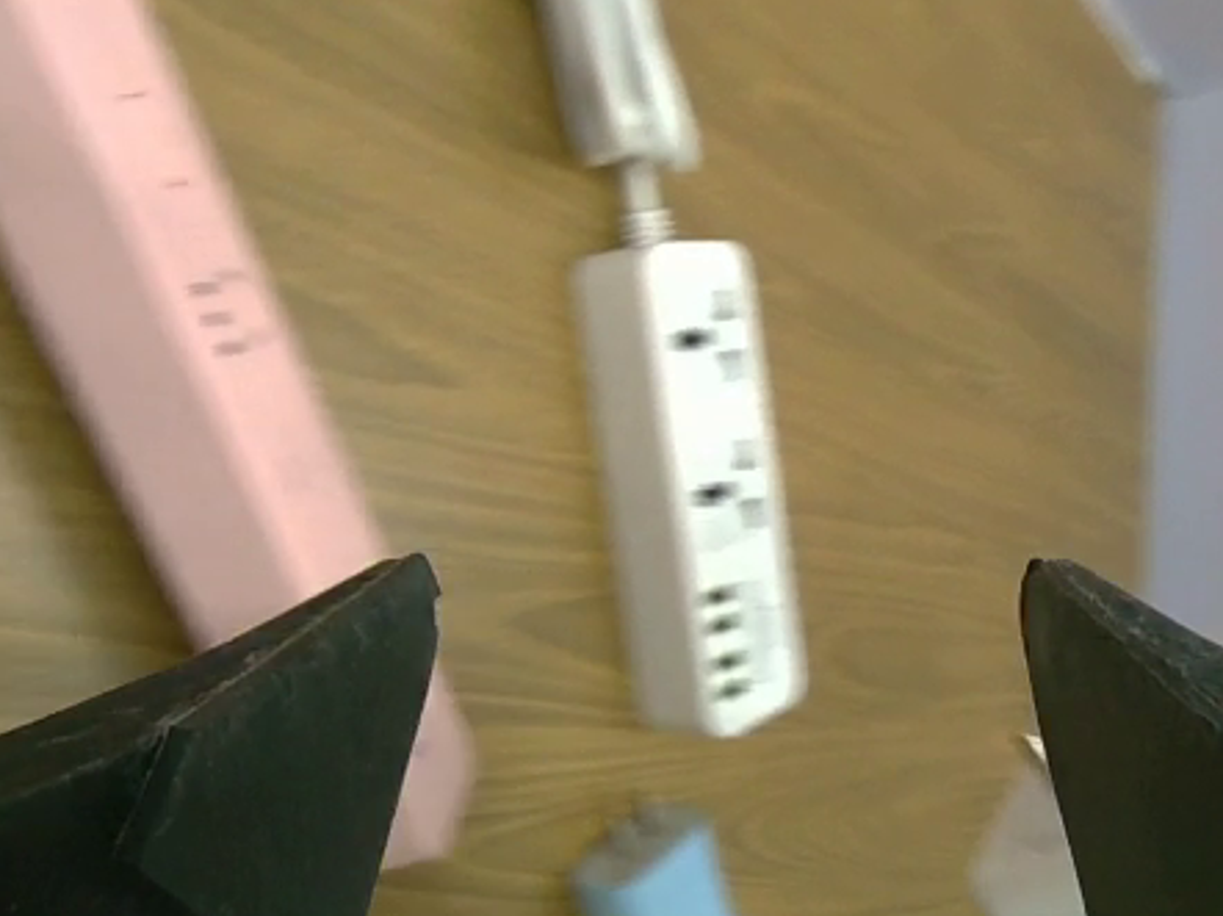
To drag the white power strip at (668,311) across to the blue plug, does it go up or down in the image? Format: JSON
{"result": "down"}
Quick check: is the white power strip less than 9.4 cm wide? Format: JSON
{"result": true}
